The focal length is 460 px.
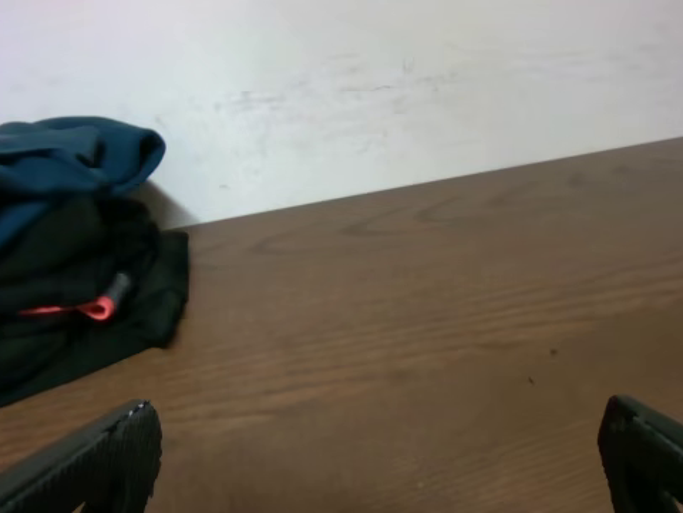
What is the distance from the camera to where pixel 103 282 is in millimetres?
367

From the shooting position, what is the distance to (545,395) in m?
0.313

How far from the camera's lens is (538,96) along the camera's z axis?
65.0 cm

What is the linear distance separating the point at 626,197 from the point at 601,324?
0.286 meters

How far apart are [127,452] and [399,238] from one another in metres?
0.460

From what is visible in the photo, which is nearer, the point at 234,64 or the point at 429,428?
the point at 429,428

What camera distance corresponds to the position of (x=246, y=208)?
617 millimetres

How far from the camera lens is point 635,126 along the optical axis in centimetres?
71.9

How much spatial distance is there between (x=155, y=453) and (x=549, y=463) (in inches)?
9.87

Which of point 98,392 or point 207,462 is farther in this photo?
point 98,392

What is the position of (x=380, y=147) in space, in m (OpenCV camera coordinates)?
(0.054, -0.148, 0.625)

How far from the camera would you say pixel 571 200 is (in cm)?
57.8

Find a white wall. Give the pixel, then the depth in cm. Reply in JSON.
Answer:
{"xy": [410, 71], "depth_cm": 58.8}

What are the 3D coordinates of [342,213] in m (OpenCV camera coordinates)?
(0.002, -0.056, 0.601)

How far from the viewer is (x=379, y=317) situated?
406 mm

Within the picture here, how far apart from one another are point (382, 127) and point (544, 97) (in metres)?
0.252

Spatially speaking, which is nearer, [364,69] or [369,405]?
[369,405]

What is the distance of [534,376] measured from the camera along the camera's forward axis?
1.077ft
